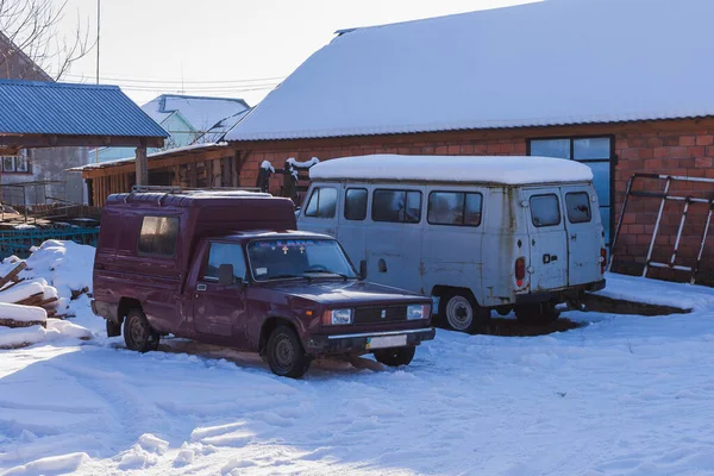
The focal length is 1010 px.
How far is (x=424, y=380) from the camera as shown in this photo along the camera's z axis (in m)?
10.1

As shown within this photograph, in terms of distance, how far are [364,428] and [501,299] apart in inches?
208

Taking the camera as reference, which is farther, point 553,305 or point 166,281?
point 553,305

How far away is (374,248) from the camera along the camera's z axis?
14531mm

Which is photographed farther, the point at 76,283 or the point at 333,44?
the point at 333,44

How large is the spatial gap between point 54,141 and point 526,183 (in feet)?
43.9

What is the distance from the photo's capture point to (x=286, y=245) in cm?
1120

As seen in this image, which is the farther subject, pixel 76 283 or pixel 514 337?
pixel 76 283

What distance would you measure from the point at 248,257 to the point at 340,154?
36.9 ft

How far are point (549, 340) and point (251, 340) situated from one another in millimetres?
3907

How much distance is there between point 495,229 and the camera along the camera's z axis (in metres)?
13.0

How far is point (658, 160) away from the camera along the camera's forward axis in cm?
1717

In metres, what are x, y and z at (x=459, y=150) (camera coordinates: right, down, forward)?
(2.03, -1.73, 19.86)

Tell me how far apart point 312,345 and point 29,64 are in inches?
1226

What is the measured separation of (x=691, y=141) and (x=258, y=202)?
8285 mm

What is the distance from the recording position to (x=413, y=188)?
14.1 metres

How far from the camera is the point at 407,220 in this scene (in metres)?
14.1

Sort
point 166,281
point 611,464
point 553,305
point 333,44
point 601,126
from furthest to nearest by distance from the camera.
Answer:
point 333,44 > point 601,126 > point 553,305 > point 166,281 > point 611,464

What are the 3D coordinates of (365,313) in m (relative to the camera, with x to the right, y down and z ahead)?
(0.09, 0.76, 10.14)

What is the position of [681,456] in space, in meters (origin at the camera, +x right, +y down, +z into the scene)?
(2.24, 1.51, 6.95)

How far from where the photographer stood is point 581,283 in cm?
1384

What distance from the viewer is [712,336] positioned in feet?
39.8

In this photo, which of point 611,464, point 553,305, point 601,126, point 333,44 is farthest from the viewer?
point 333,44
